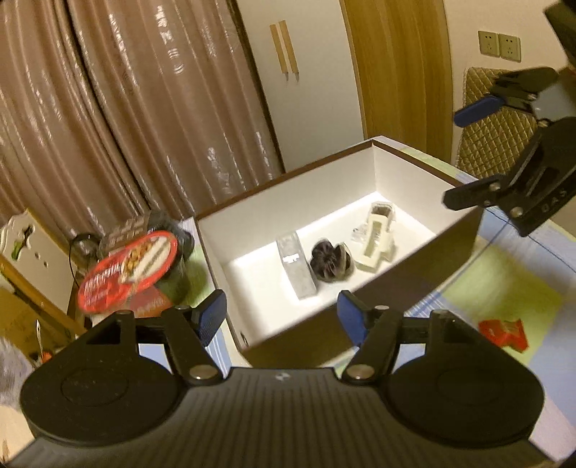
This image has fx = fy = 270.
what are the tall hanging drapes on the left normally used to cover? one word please window
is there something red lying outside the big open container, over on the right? yes, a small red item is lying on the surface to the right of it.
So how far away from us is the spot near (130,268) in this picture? 14.3 inches
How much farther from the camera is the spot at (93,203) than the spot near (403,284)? 36.6 inches
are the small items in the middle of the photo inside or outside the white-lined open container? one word inside
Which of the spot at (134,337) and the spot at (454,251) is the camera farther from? The spot at (454,251)
